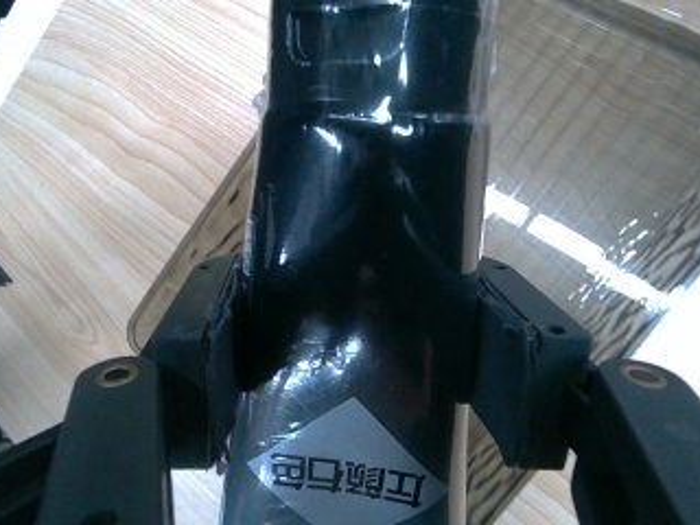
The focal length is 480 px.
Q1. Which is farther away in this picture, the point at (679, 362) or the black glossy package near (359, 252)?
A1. The point at (679, 362)

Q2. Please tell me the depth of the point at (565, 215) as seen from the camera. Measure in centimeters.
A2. 23 cm

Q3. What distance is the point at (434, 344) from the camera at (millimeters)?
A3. 81 mm

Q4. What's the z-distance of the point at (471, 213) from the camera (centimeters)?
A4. 8 cm

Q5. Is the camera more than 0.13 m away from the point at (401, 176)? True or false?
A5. False

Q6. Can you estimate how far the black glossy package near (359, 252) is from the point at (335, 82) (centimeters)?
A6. 3 cm

